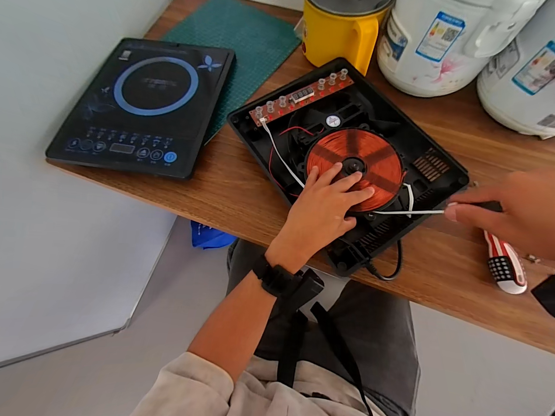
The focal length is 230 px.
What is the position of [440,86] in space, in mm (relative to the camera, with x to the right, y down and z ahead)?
(312, -233, 448)

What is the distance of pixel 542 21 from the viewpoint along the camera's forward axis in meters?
0.355

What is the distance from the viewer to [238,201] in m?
0.427

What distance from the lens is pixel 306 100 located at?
1.448 ft

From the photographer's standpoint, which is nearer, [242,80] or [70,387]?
[242,80]

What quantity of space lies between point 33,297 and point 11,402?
0.415 m

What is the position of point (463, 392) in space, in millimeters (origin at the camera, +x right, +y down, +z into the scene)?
(730, 725, 917)

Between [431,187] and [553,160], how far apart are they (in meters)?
0.251

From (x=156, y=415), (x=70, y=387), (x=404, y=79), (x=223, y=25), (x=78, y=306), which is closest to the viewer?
(x=156, y=415)

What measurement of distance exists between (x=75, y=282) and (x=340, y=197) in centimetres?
88.3

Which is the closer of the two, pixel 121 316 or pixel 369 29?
pixel 369 29

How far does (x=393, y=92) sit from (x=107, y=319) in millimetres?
1248

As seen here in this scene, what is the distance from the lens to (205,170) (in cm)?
44.9

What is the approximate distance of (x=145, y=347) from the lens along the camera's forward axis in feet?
3.576

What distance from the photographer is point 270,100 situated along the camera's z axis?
1.405 feet

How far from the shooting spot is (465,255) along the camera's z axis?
1.238 ft

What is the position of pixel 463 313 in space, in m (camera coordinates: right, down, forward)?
(0.281, 0.160, 0.353)

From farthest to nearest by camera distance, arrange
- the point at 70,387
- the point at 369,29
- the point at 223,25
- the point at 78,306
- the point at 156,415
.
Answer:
1. the point at 70,387
2. the point at 78,306
3. the point at 223,25
4. the point at 369,29
5. the point at 156,415

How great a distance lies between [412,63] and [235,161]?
0.378 metres

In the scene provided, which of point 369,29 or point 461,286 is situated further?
point 369,29

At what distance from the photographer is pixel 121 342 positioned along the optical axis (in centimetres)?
101.5

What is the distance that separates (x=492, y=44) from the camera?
36.7 centimetres

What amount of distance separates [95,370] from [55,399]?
4.93 inches
